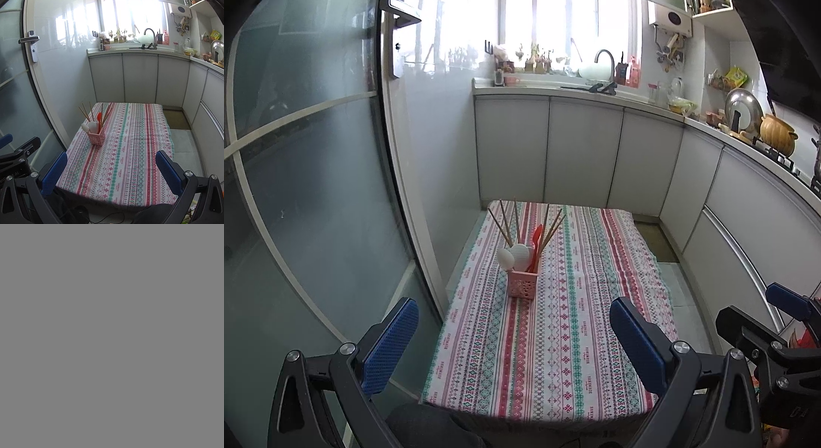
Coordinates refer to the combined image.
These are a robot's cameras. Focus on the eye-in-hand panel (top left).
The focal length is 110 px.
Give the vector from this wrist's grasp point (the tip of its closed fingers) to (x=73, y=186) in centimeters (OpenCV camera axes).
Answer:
(-18.9, 30.3, 26.5)

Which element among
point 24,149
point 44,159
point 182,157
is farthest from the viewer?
point 182,157

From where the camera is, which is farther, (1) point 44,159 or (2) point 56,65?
(2) point 56,65

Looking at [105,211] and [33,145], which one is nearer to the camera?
[33,145]

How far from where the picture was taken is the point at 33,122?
0.421 m

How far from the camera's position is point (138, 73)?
116.5 cm

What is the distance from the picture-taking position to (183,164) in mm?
695

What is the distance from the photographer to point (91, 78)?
4.276ft

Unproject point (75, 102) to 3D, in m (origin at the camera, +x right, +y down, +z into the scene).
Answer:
(-0.355, -0.103, 1.006)

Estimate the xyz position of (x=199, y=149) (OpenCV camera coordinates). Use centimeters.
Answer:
(84.3, 33.6, 70.7)

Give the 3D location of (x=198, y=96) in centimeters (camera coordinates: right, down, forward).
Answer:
(87.0, -17.6, 79.7)

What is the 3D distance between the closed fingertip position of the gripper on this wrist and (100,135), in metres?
0.443

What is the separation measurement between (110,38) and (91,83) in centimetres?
89.9

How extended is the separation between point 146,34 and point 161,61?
1.599 ft

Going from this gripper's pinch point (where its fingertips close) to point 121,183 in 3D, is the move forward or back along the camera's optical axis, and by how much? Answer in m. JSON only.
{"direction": "forward", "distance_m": 0.275}

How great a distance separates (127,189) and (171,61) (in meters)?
1.264

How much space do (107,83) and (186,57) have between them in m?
1.047

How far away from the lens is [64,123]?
2.756 feet

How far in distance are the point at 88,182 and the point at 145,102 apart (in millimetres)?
1194

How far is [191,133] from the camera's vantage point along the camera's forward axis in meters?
0.957

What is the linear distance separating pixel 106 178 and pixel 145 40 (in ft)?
5.214

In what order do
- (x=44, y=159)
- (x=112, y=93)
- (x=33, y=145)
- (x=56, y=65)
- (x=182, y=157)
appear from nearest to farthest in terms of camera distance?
(x=33, y=145)
(x=44, y=159)
(x=56, y=65)
(x=182, y=157)
(x=112, y=93)

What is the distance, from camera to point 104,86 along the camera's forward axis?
1.362 m

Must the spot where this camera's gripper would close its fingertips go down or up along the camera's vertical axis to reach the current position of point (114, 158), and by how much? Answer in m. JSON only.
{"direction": "down", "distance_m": 0.193}

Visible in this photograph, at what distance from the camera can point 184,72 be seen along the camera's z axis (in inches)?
39.02

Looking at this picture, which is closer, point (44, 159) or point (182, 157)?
point (44, 159)

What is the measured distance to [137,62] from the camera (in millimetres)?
1094
